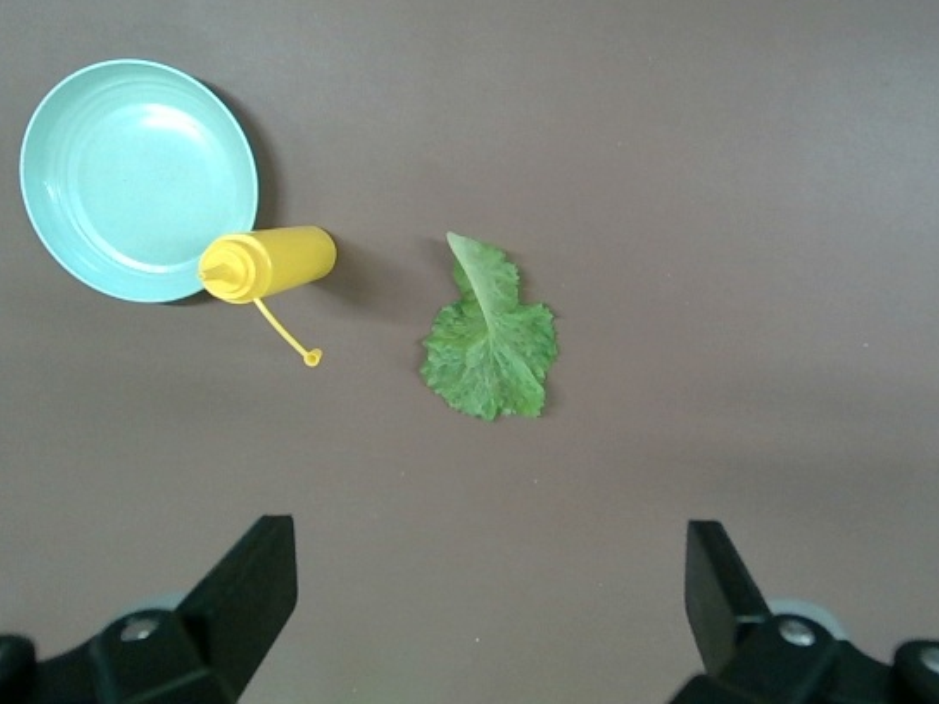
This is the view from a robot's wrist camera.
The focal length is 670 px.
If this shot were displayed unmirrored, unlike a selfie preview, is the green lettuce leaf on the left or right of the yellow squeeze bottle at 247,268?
Right
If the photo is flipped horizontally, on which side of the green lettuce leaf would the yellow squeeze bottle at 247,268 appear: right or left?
Right
